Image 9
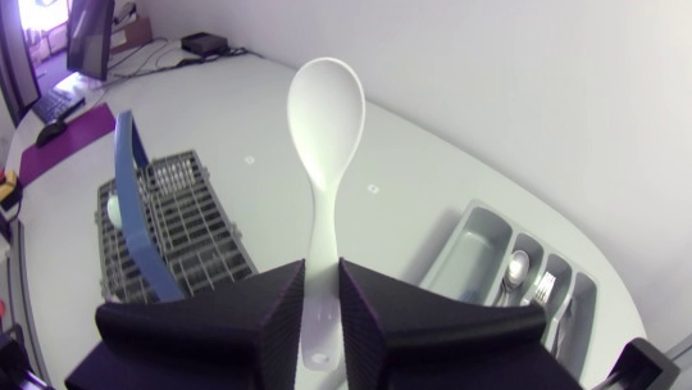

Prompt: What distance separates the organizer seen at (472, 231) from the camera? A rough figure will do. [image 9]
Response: The depth is 45 cm.

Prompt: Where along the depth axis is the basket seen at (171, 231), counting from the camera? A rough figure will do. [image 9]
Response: The camera is 25 cm from the basket seen at (171, 231).

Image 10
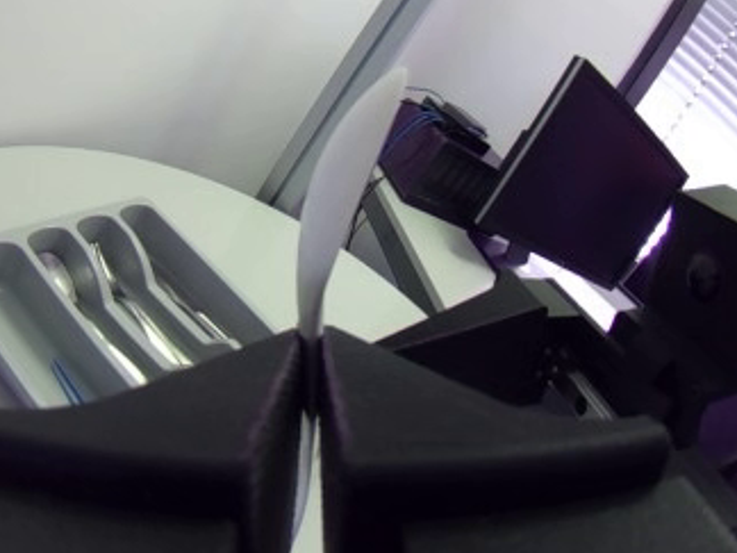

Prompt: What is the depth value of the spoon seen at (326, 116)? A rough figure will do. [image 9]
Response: It's roughly 10 cm from the lens.

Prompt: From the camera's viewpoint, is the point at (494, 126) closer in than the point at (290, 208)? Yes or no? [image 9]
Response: no

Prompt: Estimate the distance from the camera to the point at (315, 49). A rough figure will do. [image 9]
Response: Its depth is about 78 cm.

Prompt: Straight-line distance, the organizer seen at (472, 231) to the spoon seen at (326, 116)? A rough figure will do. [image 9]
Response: approx 42 cm

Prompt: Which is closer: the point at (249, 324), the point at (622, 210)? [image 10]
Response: The point at (249, 324), I think.

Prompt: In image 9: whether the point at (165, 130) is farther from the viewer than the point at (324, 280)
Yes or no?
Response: yes

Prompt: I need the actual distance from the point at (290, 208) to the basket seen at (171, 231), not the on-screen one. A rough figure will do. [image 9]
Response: Somewhere around 22 cm.

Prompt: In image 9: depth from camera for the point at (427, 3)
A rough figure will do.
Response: I'd estimate 51 cm.

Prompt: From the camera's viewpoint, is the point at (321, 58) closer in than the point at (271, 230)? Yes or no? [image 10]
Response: no

